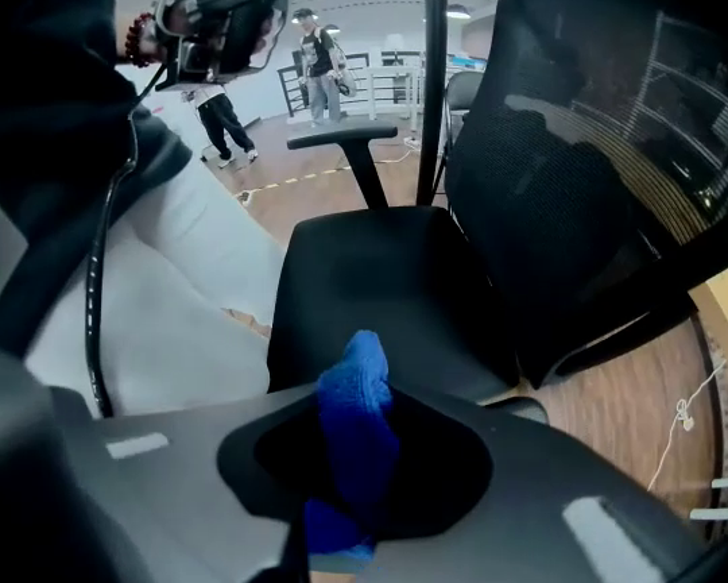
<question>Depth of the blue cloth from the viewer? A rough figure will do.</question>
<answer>Close to 75 mm.</answer>
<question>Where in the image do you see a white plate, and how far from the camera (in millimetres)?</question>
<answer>I can't find the white plate in this picture.</answer>
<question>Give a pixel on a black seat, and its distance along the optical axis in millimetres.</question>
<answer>(370,277), 430 mm</answer>
